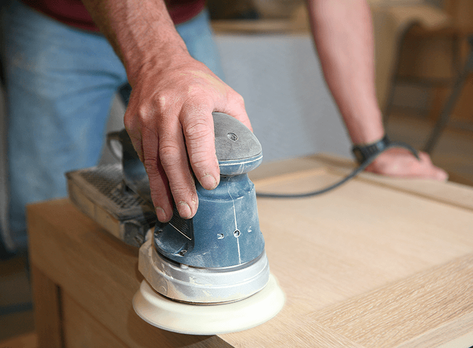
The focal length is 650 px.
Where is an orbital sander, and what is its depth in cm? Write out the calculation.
Pixel: (197, 247)
Opposite edges: (113, 133), (255, 325)
Apparent span = sqrt((255 - 113)**2 + (325 - 133)**2) = 239 px
True span ~ 24.1 cm
Distance from the camera = focal length * true span / apparent span = 650 * 24.1 / 239 = 65.5 cm
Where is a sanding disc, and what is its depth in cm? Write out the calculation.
Pixel: (208, 312)
Opposite edges: (137, 312), (281, 307)
Apparent span = sqrt((281 - 137)**2 + (312 - 307)**2) = 144 px
True span ~ 14.4 cm
Distance from the camera = focal length * true span / apparent span = 650 * 14.4 / 144 = 65.0 cm
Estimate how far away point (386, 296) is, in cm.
70.9
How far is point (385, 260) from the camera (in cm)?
80.7
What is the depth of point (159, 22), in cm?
77.0
